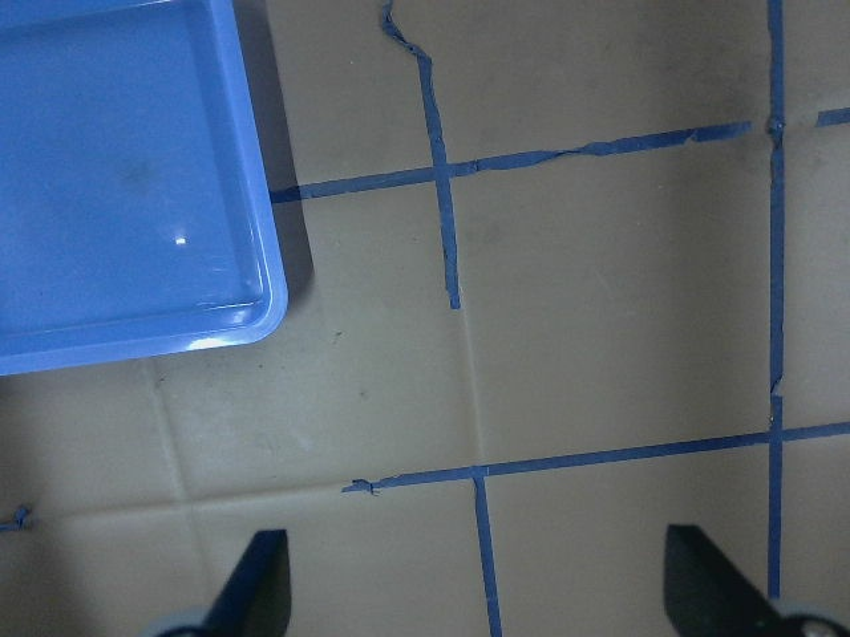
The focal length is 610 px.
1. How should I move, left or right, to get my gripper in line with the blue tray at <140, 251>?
Hmm, left.
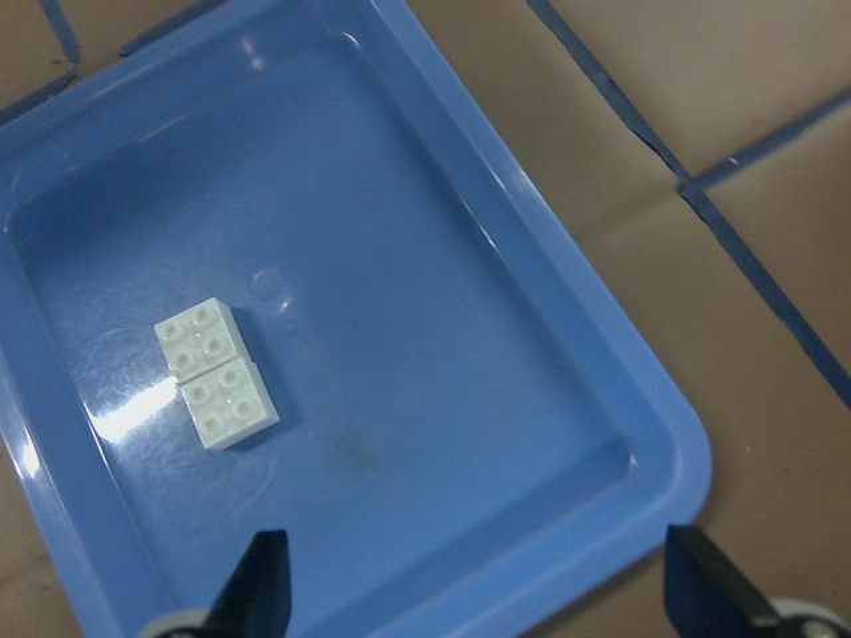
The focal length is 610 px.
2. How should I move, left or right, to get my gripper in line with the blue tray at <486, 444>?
Hmm, right.
